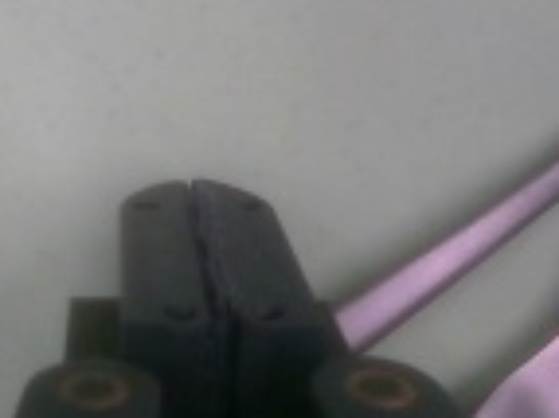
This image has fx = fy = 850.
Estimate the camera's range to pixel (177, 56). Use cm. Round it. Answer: I'd say 11 centimeters.
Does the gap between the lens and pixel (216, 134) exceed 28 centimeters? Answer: Nope
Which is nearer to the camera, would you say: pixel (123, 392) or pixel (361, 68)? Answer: I'd say pixel (123, 392).
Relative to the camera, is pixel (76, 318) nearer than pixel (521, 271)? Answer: Yep
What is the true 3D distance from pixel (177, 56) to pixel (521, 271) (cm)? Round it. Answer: roughly 5 centimeters
